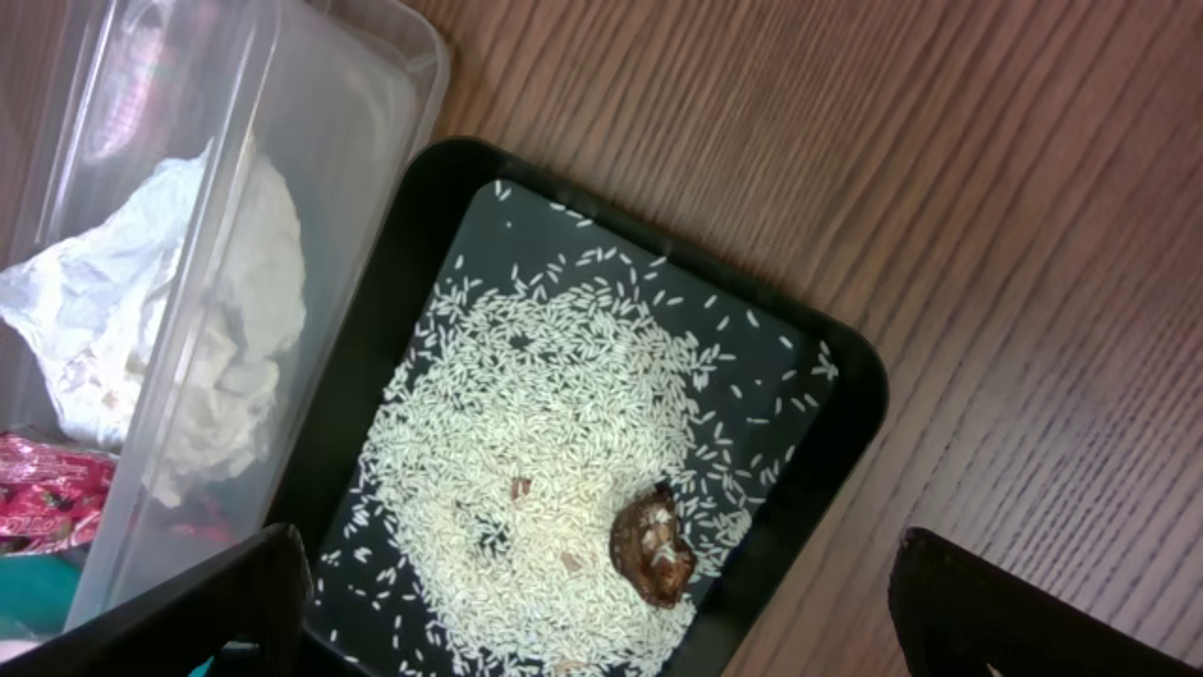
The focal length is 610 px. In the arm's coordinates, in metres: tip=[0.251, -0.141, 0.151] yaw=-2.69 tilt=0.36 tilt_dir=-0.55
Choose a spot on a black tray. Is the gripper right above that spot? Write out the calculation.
Black tray: pixel (453, 172)
Spot straight below the gripper: (675, 373)
Gap right in the image ≈ -0.086 m
Gap up in the image ≈ 0.079 m
Image right, in the arm's axes = (cos(yaw), sin(yaw)) = (cos(-2.69), sin(-2.69)) = (-0.900, -0.436)
Image up, in the arm's axes = (-sin(yaw), cos(yaw)) = (0.436, -0.900)
Move = gap right * image right + gap up * image up = -0.086 * (-0.900, -0.436) + 0.079 * (0.436, -0.900) = (0.112, -0.034) m
Target = tip + move = (0.251, -0.141) + (0.112, -0.034) = (0.363, -0.175) m
Distance to move = sqrt(0.112^2 + (-0.034)^2) = 0.117 m
Lined up (within 0.02 m)? 0.117 >= 0.02, so no
